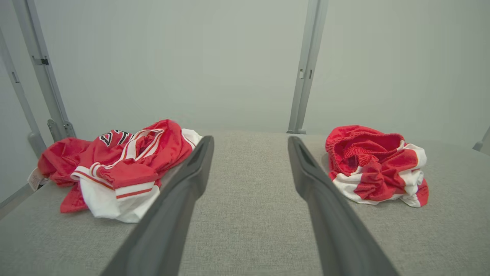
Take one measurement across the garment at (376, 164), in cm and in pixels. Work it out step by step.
True size ≈ 12.6 cm
Endpoints: (374, 204), (379, 131)
Size in the image = sqrt((379 - 374)^2 + (204 - 131)^2) = 73 px
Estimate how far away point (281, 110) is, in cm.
81.2
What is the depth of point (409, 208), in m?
0.28
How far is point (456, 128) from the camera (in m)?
0.85
